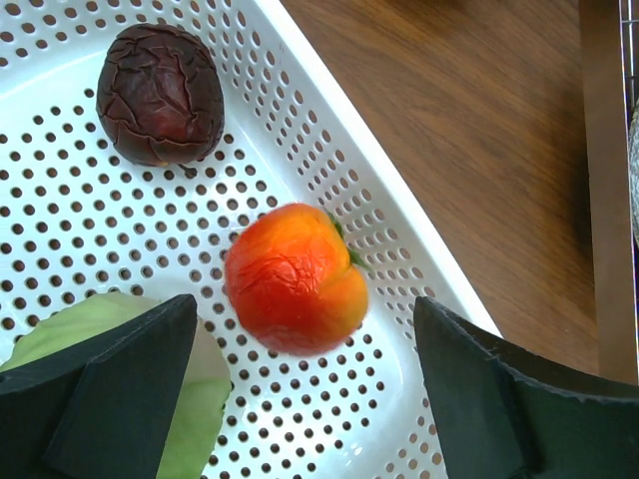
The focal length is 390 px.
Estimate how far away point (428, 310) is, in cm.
13.1
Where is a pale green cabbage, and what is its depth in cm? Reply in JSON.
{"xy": [196, 424], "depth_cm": 16.0}
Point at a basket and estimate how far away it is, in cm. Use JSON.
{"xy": [94, 222], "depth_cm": 22.4}
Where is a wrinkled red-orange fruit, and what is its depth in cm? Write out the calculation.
Pixel: (161, 100)
Edges: (160, 25), (160, 165)
Span in the image = 165 - 25 = 140 px
Actual span ≈ 6.5 cm
Depth = focal length × actual span / span in the image = 390 × 6.5 / 140 = 18.1 cm
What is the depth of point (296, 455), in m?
0.236
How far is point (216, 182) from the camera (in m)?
0.238
